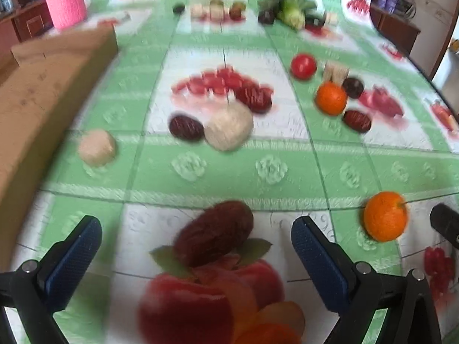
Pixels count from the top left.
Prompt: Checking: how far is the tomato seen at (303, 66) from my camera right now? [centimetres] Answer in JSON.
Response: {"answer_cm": 20.2}

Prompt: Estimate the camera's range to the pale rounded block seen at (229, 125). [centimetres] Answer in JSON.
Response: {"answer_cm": 14.9}

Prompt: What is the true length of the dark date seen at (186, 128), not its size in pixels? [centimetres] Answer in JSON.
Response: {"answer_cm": 2.8}

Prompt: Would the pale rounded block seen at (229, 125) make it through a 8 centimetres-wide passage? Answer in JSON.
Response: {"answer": true}

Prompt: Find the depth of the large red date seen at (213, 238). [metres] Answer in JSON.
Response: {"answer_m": 0.102}

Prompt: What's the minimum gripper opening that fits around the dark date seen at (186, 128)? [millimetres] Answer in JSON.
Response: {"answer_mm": 18}

